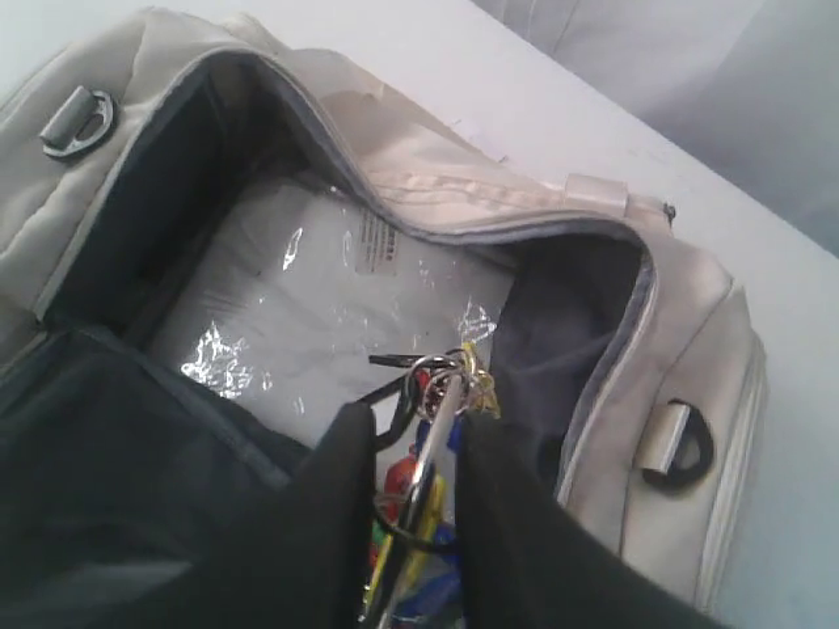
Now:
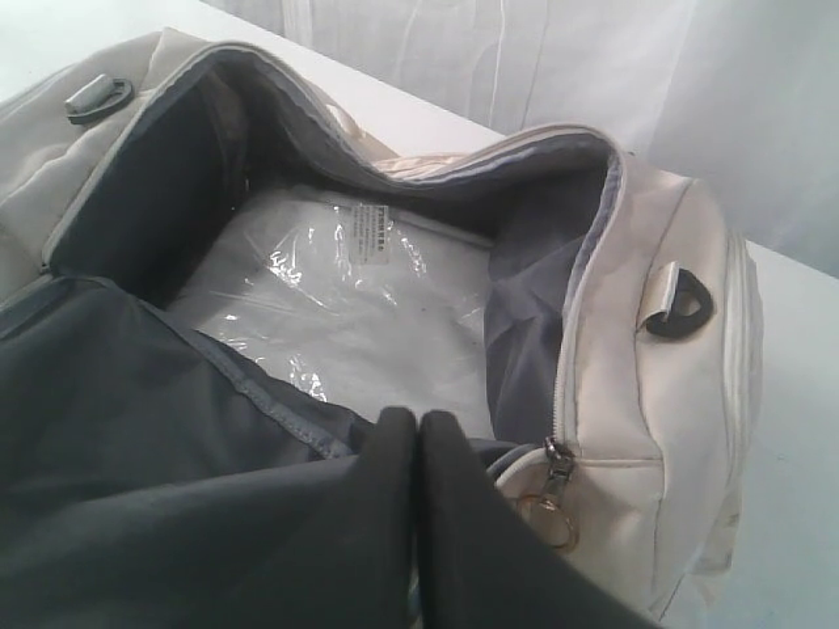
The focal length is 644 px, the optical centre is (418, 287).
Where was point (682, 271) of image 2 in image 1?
[691, 415]
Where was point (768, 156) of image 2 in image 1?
[830, 122]
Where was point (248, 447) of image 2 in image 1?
[248, 520]
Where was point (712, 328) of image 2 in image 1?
[706, 488]
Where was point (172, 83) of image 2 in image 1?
[161, 102]
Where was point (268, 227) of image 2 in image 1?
[270, 222]
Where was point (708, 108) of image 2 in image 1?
[779, 56]
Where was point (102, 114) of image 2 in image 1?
[83, 152]
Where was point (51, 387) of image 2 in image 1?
[58, 455]
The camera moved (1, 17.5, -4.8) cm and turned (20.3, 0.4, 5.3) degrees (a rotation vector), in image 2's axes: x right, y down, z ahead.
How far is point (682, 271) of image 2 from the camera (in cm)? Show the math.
Same point in image 1: (691, 415)
Lens distortion: small
Without the rotation = (691, 415) rotated by (-20.3, -0.4, -5.3) degrees = (748, 649)
Disparity in y = 649 - 271 = 378 px
Pixels from centre = 649 - 287 = 362 px
Depth = (focal length × move down - pixels from centre × move ahead) / disparity = (644 × 17.5 - 362 × (-4.8)) / 378 = (11270 - (-1737.6)) / 378 = 13007.6 / 378 = 34.4 cm
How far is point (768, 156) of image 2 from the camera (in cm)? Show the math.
Same point in image 1: (830, 122)
Lens distortion: small
Without the rotation = (830, 122) rotated by (-20.3, -0.4, -5.3) degrees = (803, 318)
Disparity in y = 318 - 156 = 162 px
Pixels from centre = 318 - 287 = 31 px
Depth = (focal length × move down - pixels from centre × move ahead) / disparity = (644 × 17.5 - 31 × (-4.8)) / 162 = (11270 - (-148.8)) / 162 = 11418.8 / 162 = 70.5 cm
